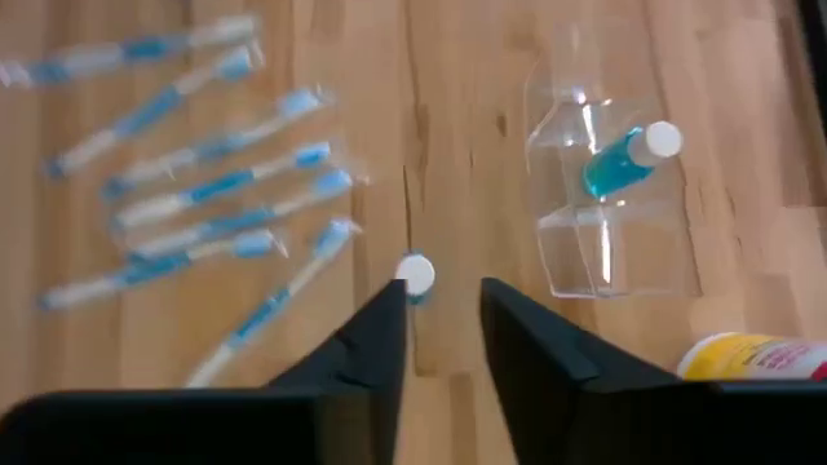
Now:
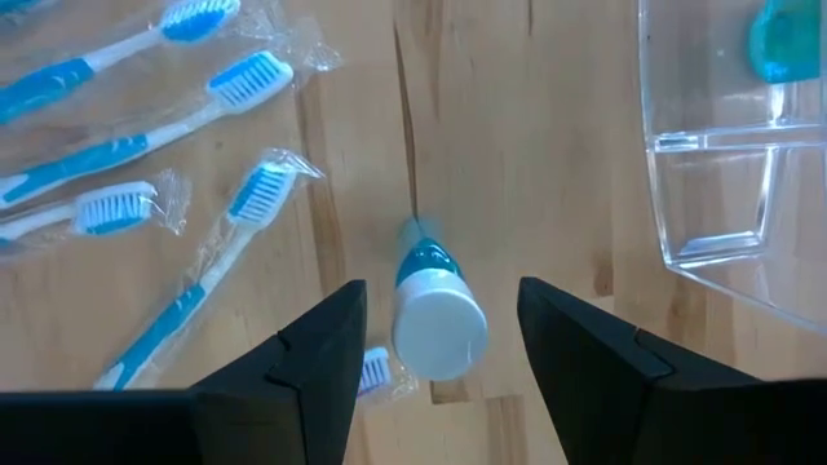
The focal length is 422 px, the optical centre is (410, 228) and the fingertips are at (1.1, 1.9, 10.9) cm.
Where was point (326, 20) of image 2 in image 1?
[370, 160]
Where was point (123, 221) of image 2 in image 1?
[257, 251]
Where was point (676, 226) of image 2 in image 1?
[555, 271]
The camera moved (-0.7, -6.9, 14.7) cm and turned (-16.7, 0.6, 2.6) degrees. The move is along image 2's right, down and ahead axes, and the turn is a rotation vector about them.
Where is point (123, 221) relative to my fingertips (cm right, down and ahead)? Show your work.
Match in image 1: (257, 251)
Lens distortion: small
With the camera's turn undone = (257, 251) rotated by (16.7, -0.6, -2.6) degrees = (246, 133)
Disparity in x = 246 - 123 = 123 px
Pixels from centre = 246 - 410 = -164 px
Depth = (focal length * move right - pixels from centre * move ahead) / disparity = (422 * (-0.7) - (-164) * 14.7) / 123 = (-295.4 - (-2410.8)) / 123 = 2115.4 / 123 = 17.2 cm
Right of the camera: about -11.9 cm
Down from the camera: about -0.3 cm
Offset = (right, down, depth) - fingertips = (-11.9, -0.3, 17.2) - (1.1, 1.9, 10.9) = (-13.0, -2.2, 6.3) cm
Between the fingers? no
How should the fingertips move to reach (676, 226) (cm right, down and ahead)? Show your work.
Match in image 1: (555, 271)
Lens distortion: small
With the camera's turn undone = (555, 271) rotated by (16.7, -0.6, -2.6) degrees = (551, 140)
Disparity in x = 551 - 676 = -125 px
Pixels from centre = 551 - 410 = 141 px
Depth = (focal length * move right - pixels from centre * move ahead) / disparity = (422 * (-0.7) - 141 * 14.7) / (-125) = (-295.4 - 2072.7) / (-125) = -2368.1 / (-125) = 18.9 cm
Right of the camera: about 12.1 cm
Down from the camera: about -0.1 cm
Offset = (right, down, depth) - fingertips = (12.1, -0.1, 18.9) - (1.1, 1.9, 10.9) = (11.0, -2.0, 8.0) cm
Between the fingers? no
